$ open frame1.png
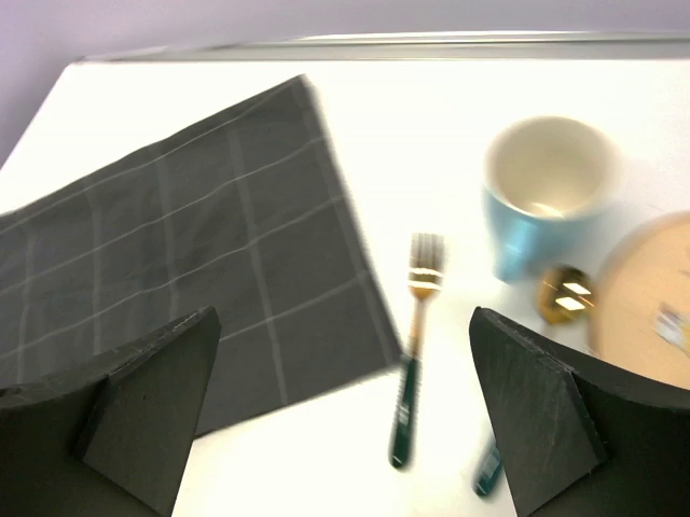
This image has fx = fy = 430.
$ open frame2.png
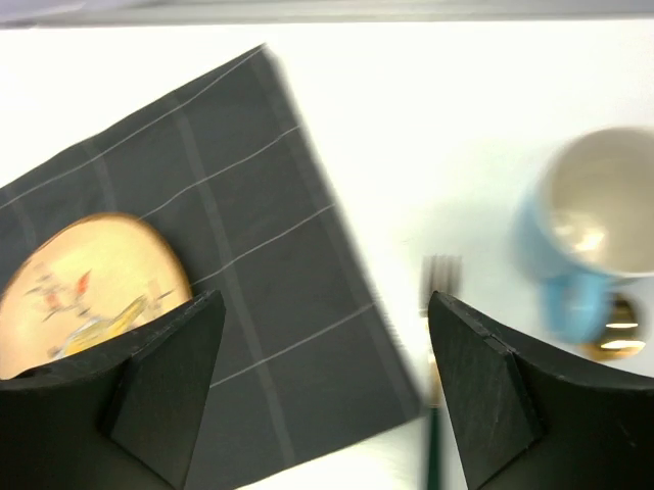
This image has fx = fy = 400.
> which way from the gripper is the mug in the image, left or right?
right
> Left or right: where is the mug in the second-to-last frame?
right
